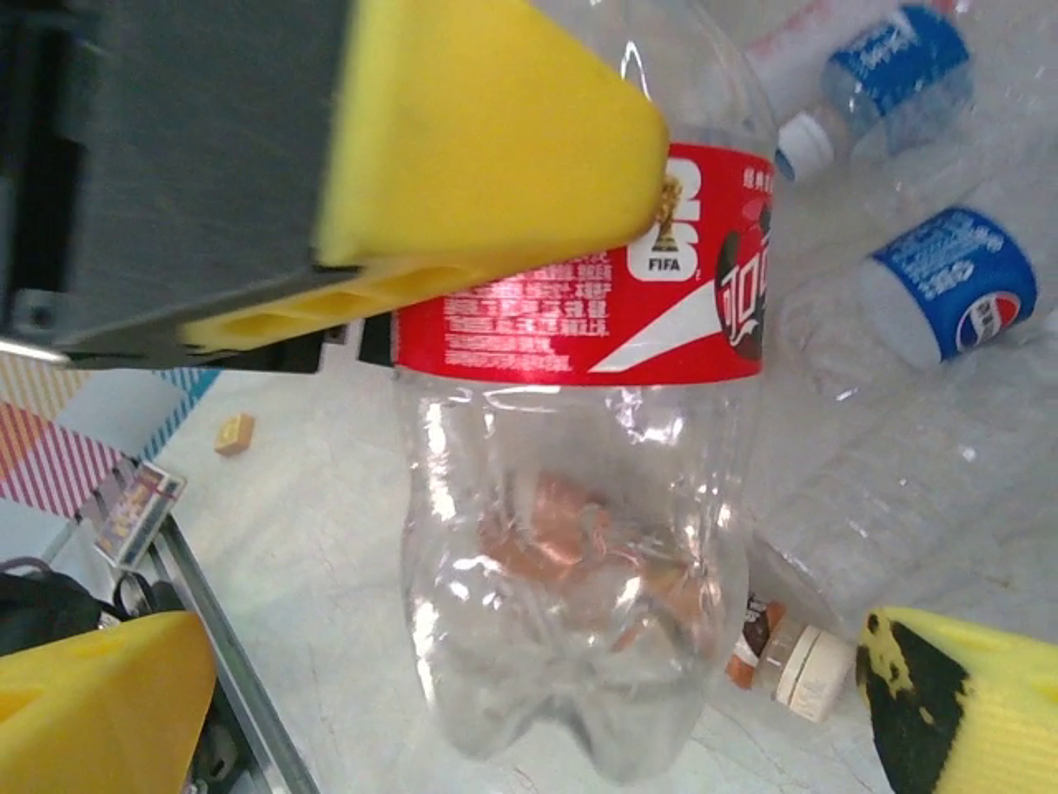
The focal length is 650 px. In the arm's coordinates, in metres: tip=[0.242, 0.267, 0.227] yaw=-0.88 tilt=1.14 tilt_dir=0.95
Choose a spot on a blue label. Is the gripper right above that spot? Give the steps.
Blue label: pixel (964, 268)
Going straight down, the gripper lands at: (550, 653)
Gap right in the image ≈ 0.110 m
Gap up in the image ≈ 0.161 m
Image right, in the arm's axes = (cos(yaw), sin(yaw)) = (cos(-0.88), sin(-0.88)) = (0.637, -0.771)
Image up, in the arm's axes = (-sin(yaw), cos(yaw)) = (0.771, 0.637)
Move = gap right × image right + gap up × image up = 0.110 × (0.637, -0.771) + 0.161 × (0.771, 0.637) = (0.194, 0.018) m
New position = tip + move = (0.242, 0.267) + (0.194, 0.018) = (0.436, 0.285) m
Length of the move = √(0.194² + 0.018²) = 0.195 m
Lined up (within 0.02 m)? 0.195 ≥ 0.02, so no
